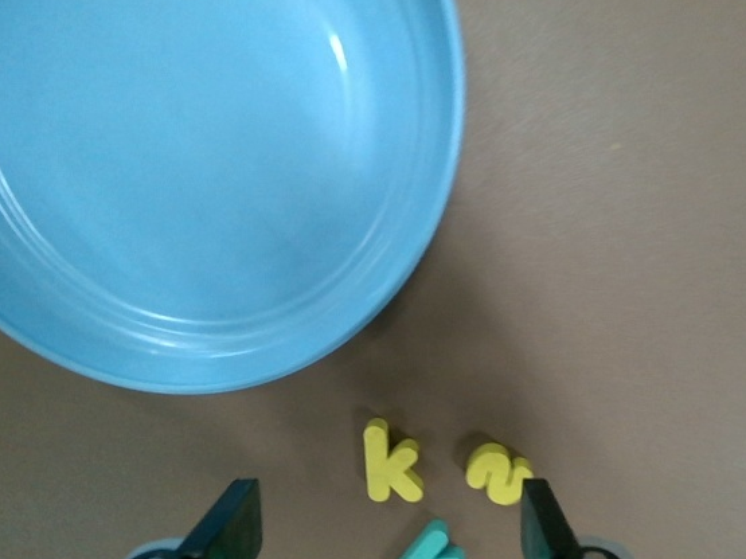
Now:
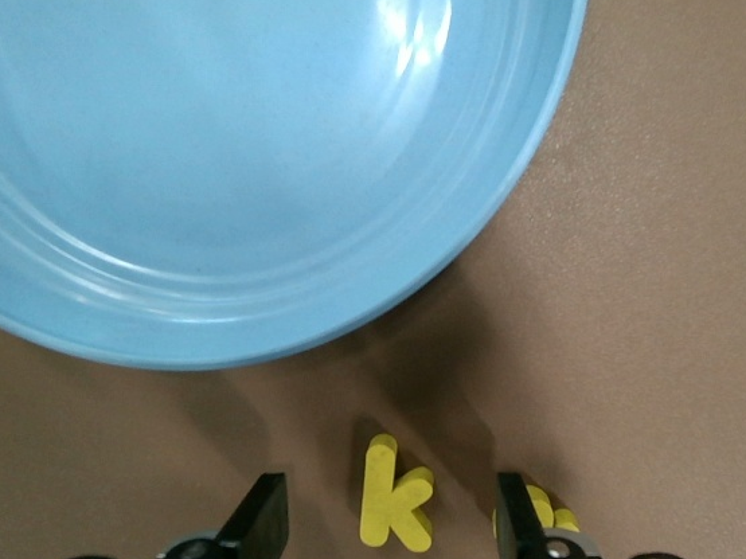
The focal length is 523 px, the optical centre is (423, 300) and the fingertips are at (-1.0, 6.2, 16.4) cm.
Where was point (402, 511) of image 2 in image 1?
[397, 473]
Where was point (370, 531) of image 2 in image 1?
[375, 490]
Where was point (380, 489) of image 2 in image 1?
[378, 459]
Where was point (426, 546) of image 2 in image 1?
[419, 496]
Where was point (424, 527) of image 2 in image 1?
[415, 483]
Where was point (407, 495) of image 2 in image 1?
[399, 460]
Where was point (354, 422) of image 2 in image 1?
[354, 409]
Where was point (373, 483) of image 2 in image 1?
[371, 454]
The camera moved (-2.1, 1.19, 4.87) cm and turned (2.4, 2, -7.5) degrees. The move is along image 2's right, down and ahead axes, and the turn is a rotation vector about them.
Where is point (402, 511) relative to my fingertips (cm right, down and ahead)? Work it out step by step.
Same point in image 1: (397, 473)
Lens distortion: small
Corrected for the turn = (397, 473) rotated by (-2.4, -2, 7.5) degrees = (354, 492)
Parallax in x = 354 - 402 = -48 px
Pixels from centre = 354 - 423 = -69 px
Depth = (focal length · move right - pixels from centre · move ahead) / parallax = (523 · (-2.1) - (-69) · 4.87) / (-48) = (-1098.3 - (-336.03)) / (-48) = -762.27 / (-48) = 15.9 cm
Right of the camera = (x - centre x) · depth / focal length = (402 - 423) · 15.9 / 523 = -0.6 cm
Down from the camera = (y - centre y) · depth / focal length = (511 - 300) · 15.9 / 523 = 6.4 cm
Offset = (right, down, depth) - fingertips = (-0.6, 6.4, 15.9) - (-1.0, 6.2, 16.4) = (0.4, 0.2, -0.5) cm
If I closed now, would that point be between the fingertips? yes
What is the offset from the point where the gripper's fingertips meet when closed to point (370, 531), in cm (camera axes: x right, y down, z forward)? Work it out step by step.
Same point in image 1: (375, 490)
Lens distortion: small
Corrected for the turn = (375, 490) rotated by (-2.4, -2, 7.5) degrees = (329, 507)
Parallax in x = 329 - 370 = -41 px
Pixels from centre = 329 - 423 = -94 px
Depth = (focal length · move right - pixels from centre · move ahead) / parallax = (523 · (-2.1) - (-94) · 4.87) / (-41) = (-1098.3 - (-457.78)) / (-41) = -640.52 / (-41) = 15.6 cm
Right of the camera = (x - centre x) · depth / focal length = (370 - 423) · 15.6 / 523 = -1.6 cm
Down from the camera = (y - centre y) · depth / focal length = (531 - 300) · 15.6 / 523 = 6.9 cm
Offset = (right, down, depth) - fingertips = (-1.6, 6.9, 15.6) - (-1.0, 6.2, 16.4) = (-0.6, 0.7, -0.8) cm
If I closed now, would that point be between the fingertips? yes
